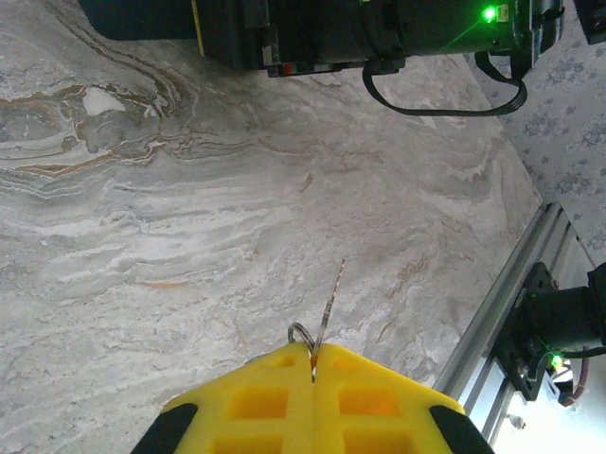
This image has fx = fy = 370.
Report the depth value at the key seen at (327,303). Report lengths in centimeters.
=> 26.4 centimeters
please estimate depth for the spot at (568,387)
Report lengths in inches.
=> 17.1 inches
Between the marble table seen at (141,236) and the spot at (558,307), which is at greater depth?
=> the spot at (558,307)
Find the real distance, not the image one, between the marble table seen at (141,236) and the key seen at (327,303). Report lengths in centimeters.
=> 13.2 centimeters
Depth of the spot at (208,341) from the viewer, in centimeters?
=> 20.6 centimeters
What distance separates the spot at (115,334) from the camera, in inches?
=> 7.1 inches
